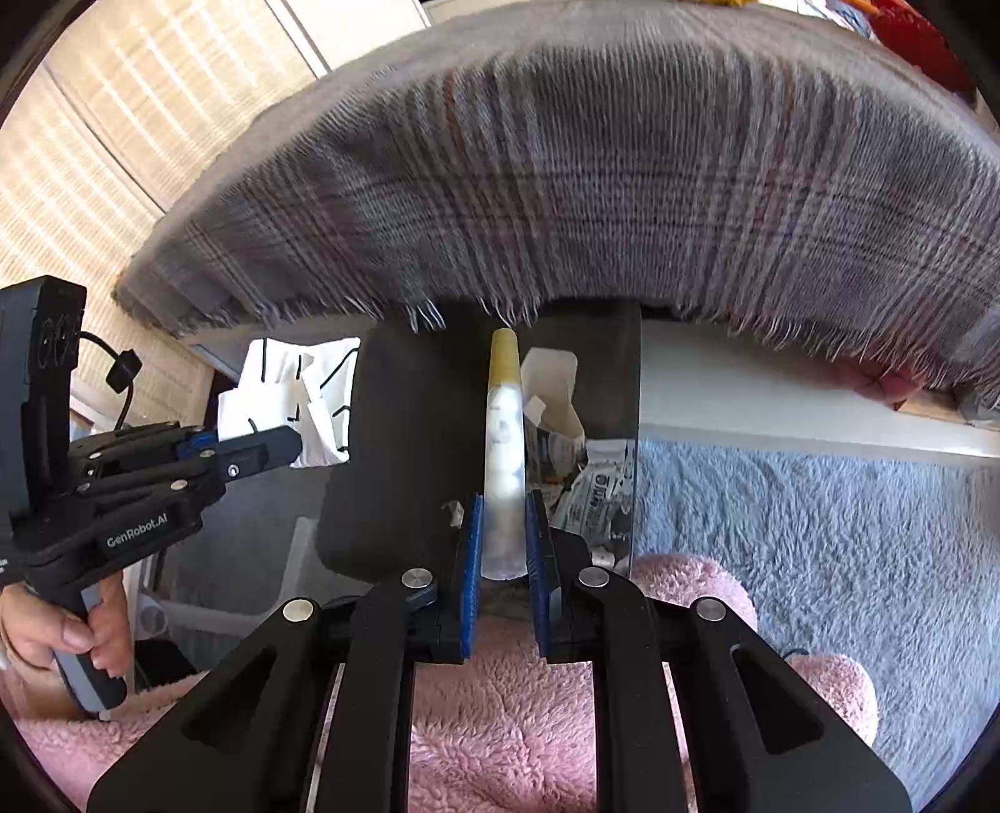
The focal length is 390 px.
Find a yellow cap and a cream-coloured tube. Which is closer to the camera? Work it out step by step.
Yellow cap: at (505, 359), depth: about 15.7 cm
Cream-coloured tube: at (505, 557), depth: about 11.6 cm
Comparison: 11.6 < 15.7
Closer: cream-coloured tube
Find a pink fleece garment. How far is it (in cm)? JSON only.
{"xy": [505, 723], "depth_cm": 16.6}
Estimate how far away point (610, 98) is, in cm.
9.4
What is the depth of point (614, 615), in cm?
6.3
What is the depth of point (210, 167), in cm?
33.2
